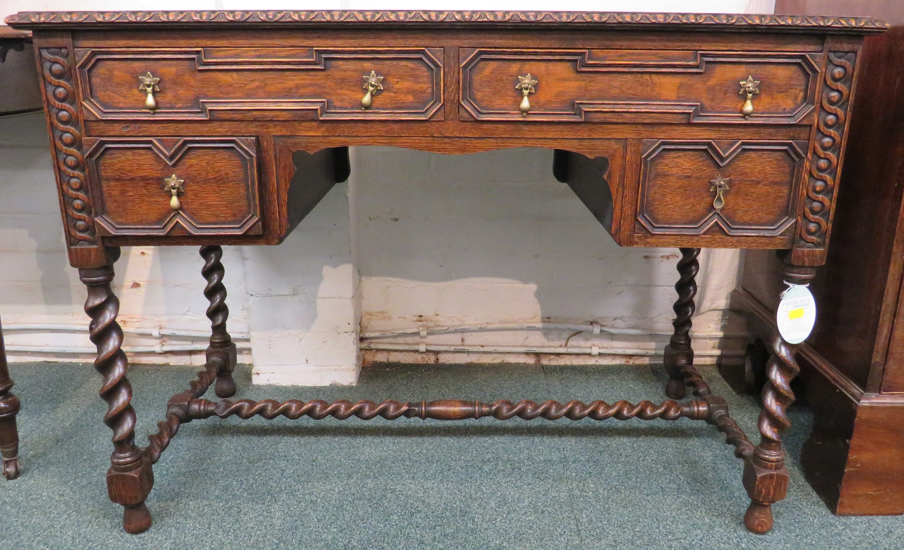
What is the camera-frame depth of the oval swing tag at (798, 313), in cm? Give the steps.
Edges: (798, 284), (794, 344)
Real size parallel to the image plane ≈ 13.5 cm
Apparent size = √((798 - 794)² + (344 - 284)²) = 60 px
Focal length ≈ 640 px
Depth = focal length × real size / apparent size = 640 × 13.5 / 60 = 144.0 cm
